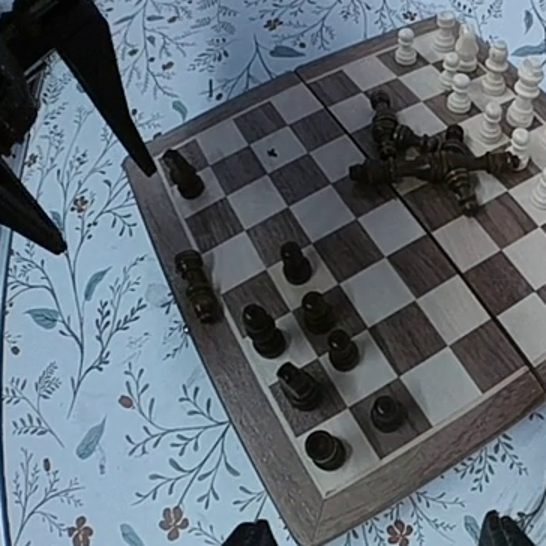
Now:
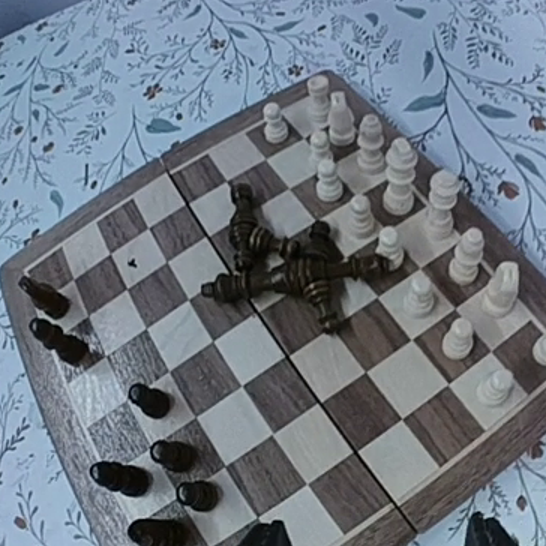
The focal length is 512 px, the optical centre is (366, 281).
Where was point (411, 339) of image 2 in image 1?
[539, 226]
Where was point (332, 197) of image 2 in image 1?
[462, 108]
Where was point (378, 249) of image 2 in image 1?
[510, 148]
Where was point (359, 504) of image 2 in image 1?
[496, 365]
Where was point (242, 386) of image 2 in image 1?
[385, 257]
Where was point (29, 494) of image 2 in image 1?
[139, 372]
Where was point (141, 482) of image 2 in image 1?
[279, 343]
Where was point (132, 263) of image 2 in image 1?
[272, 152]
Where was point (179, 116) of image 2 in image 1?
[302, 44]
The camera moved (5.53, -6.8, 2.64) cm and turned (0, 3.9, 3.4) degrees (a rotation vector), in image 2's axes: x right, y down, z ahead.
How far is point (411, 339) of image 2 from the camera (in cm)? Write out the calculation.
In image 1: (539, 226)
Lens distortion: too large to triangulate
Estimated depth ≈ 26.7 cm
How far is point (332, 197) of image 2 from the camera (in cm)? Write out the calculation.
In image 1: (462, 108)
Lens distortion: too large to triangulate
Estimated depth ≈ 30.5 cm
